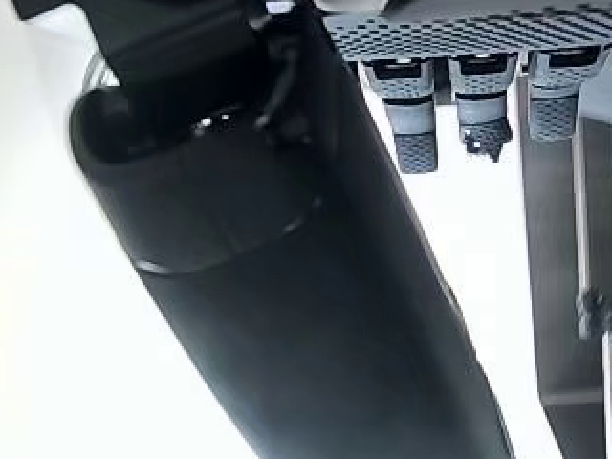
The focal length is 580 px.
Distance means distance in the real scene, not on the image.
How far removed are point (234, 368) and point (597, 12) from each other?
2.45 inches

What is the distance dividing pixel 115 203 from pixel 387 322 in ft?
0.100

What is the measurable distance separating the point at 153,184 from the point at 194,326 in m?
0.017

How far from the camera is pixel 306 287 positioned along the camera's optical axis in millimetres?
62

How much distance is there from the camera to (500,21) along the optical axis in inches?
3.08

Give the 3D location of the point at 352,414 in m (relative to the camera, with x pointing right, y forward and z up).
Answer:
(0.006, 0.068, -0.021)

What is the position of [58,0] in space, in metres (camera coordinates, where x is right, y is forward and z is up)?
(-0.023, 0.057, 0.021)

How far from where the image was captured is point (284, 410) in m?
0.070

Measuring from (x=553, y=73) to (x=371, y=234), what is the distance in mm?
102

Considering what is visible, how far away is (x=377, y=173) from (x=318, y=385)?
0.025m

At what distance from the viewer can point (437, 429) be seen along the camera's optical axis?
6.7cm

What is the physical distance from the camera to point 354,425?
6.9 cm

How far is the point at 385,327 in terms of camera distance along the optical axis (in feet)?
0.207

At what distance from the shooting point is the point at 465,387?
67mm

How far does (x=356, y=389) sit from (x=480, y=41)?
0.060 metres

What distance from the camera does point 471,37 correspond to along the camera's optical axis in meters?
0.089

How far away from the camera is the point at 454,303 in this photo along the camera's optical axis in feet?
0.230

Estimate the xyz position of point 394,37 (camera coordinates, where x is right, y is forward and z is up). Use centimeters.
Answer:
(1.4, 8.5, 2.9)
